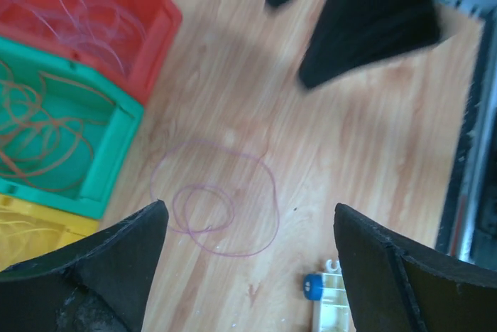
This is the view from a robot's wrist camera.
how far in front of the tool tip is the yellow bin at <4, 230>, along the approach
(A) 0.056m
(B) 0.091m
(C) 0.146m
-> A
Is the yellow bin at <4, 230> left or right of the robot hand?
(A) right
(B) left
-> B
